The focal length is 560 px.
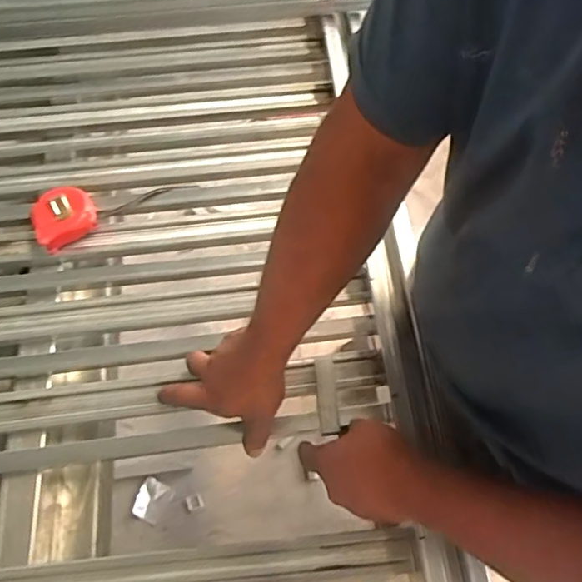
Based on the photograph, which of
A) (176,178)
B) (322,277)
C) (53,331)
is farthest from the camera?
(176,178)

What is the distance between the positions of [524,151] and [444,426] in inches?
13.53

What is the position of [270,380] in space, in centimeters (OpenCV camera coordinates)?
(-1.8, 8.1, 52.0)

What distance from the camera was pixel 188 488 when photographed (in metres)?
1.351

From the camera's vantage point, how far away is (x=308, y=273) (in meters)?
0.440

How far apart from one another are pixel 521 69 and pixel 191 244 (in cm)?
53.1

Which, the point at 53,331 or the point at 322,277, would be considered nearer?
the point at 322,277

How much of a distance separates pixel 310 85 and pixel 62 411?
542 mm

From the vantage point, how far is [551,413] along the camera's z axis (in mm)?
321

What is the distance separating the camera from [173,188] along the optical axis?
0.750m

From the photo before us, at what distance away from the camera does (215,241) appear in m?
0.714

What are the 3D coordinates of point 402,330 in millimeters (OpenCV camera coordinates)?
(120, 42, 600)

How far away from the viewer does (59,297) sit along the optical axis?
27.53 inches

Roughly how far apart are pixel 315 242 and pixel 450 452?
242 mm

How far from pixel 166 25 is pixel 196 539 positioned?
102.4 cm

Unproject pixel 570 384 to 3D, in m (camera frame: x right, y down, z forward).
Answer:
(0.148, 0.049, 0.293)

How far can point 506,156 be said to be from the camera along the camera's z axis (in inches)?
10.37

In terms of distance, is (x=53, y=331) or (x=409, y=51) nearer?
(x=409, y=51)

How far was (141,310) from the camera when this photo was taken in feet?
2.214

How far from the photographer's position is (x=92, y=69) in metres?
0.847

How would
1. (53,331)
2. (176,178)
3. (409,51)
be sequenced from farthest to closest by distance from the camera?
(176,178) → (53,331) → (409,51)

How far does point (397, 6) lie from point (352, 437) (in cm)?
37.5
